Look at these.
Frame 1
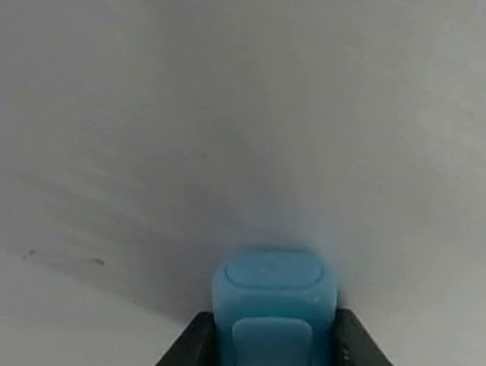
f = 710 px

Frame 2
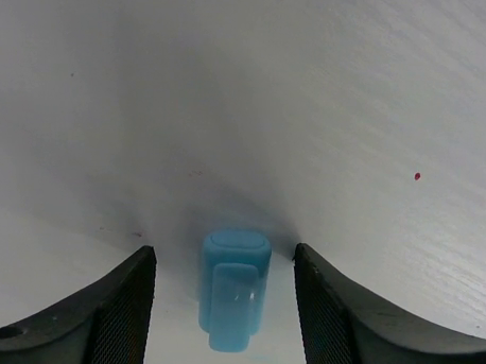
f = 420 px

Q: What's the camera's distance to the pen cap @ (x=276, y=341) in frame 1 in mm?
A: 129 millimetres.
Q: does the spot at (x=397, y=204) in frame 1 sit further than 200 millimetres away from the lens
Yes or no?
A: No.
